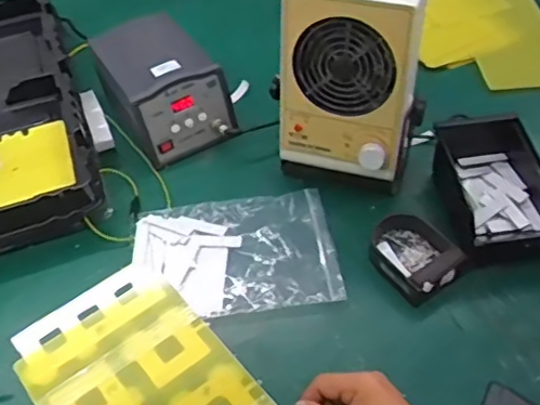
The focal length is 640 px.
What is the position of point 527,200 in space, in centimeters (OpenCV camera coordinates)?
(29.4, -0.2, 72.3)

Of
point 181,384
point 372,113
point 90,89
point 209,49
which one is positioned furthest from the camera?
point 209,49

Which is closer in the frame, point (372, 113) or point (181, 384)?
point (181, 384)

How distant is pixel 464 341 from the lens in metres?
0.647

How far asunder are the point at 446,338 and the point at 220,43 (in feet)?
2.310

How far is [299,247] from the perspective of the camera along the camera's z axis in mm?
735

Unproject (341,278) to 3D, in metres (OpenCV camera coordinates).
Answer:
(0.078, 0.083, 0.695)

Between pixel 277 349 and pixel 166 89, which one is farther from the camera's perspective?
pixel 166 89

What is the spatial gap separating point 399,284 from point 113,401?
1.087 ft

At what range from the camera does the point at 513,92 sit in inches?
35.32

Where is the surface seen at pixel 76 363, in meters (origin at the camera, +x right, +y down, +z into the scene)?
(-0.151, 0.125, 0.501)

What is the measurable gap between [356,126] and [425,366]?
0.878 ft

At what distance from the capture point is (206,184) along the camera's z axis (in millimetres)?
823

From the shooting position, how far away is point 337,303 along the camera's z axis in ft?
2.214

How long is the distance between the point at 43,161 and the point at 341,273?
383 millimetres

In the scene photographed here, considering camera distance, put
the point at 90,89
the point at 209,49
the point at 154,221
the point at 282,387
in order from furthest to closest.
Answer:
the point at 209,49, the point at 90,89, the point at 154,221, the point at 282,387

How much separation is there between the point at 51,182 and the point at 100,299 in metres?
0.258

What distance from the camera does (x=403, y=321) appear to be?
66.4 centimetres

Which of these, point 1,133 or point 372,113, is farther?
point 1,133

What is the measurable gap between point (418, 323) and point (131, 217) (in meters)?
0.361

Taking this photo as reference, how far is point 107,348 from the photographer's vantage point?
1.671ft

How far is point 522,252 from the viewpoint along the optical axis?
68.2 centimetres

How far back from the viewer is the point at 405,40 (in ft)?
2.084
